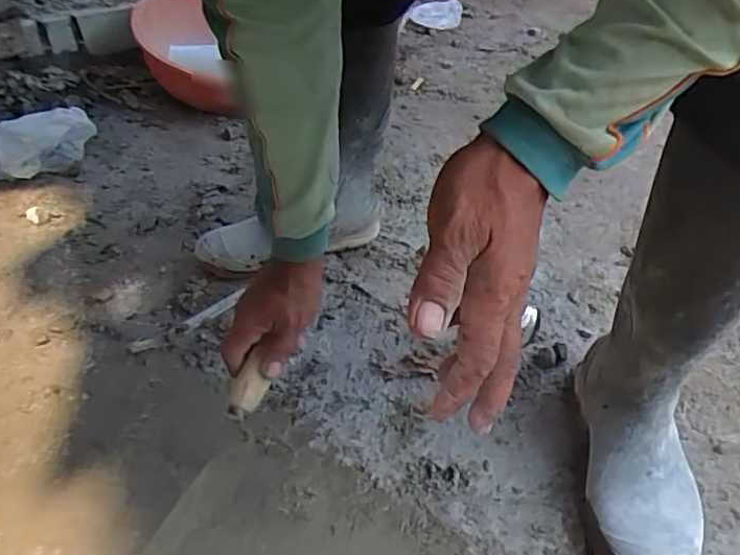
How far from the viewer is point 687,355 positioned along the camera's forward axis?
489mm

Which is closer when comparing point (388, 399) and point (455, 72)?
point (388, 399)

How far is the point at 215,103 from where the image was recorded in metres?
1.232

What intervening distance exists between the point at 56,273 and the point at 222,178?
1.067ft

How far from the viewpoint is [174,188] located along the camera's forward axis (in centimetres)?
106.5

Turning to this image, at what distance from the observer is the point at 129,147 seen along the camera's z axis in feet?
3.912

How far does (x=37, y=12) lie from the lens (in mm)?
1378

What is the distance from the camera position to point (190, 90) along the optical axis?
4.021 ft

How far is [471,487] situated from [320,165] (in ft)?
1.217

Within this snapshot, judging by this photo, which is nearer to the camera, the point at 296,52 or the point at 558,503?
the point at 296,52

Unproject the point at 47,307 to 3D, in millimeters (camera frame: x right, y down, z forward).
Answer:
(-452, 43, 822)

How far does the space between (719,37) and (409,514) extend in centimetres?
50.1

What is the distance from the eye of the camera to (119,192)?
1.069 m

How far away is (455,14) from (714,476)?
4.662 feet

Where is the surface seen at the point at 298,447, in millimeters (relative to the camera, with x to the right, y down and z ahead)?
(-81, 193, 669)

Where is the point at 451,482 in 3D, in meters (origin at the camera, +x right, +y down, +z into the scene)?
(0.087, 0.220, 0.635)

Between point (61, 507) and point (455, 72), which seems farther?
point (455, 72)

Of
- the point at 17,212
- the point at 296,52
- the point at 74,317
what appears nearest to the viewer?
the point at 296,52

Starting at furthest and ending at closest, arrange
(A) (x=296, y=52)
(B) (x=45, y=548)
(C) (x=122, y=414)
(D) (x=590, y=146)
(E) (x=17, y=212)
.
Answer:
(E) (x=17, y=212) > (C) (x=122, y=414) > (B) (x=45, y=548) > (A) (x=296, y=52) > (D) (x=590, y=146)

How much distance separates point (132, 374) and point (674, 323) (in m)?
0.605

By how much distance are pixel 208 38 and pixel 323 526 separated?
45.09 inches

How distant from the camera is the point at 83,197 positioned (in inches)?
41.50

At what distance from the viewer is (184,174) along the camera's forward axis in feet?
3.592
